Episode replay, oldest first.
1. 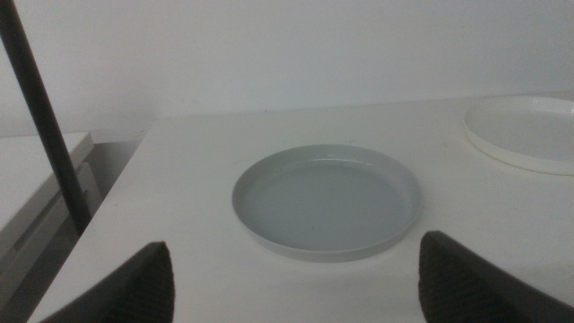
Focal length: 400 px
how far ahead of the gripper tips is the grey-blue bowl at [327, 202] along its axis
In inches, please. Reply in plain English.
Around 10.4 in forward.
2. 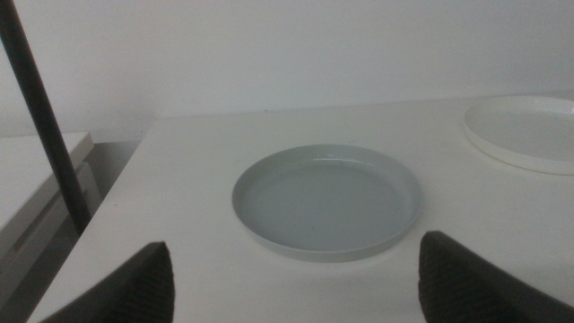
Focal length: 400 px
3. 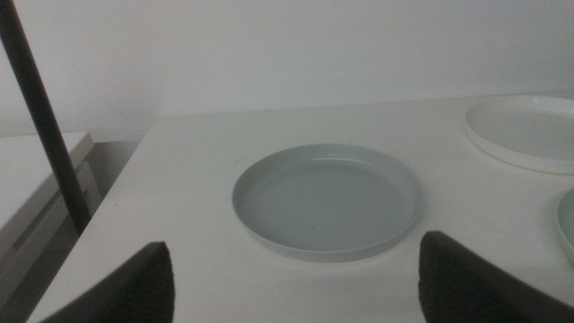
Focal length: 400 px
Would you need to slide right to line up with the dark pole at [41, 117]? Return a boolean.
False
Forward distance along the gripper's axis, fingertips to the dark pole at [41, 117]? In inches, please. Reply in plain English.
11.4 in ahead.
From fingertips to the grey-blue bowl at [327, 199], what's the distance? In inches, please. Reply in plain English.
Estimated at 11.6 in.
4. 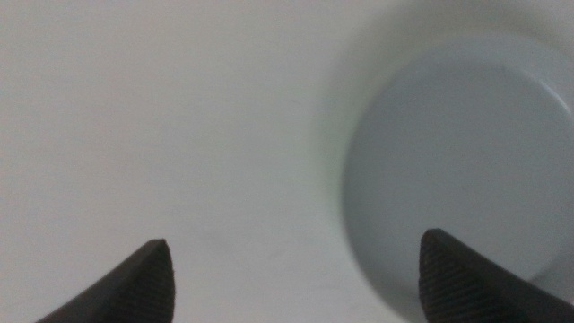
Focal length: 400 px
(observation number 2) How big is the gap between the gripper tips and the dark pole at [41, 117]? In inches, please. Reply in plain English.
That's about 15.0 in.
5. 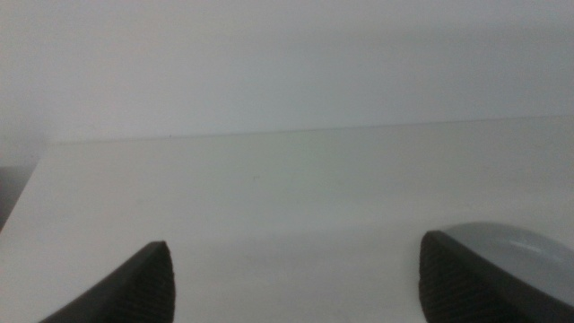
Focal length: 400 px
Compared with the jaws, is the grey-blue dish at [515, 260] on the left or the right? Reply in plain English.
Right!
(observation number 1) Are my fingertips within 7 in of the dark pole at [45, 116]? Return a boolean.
False
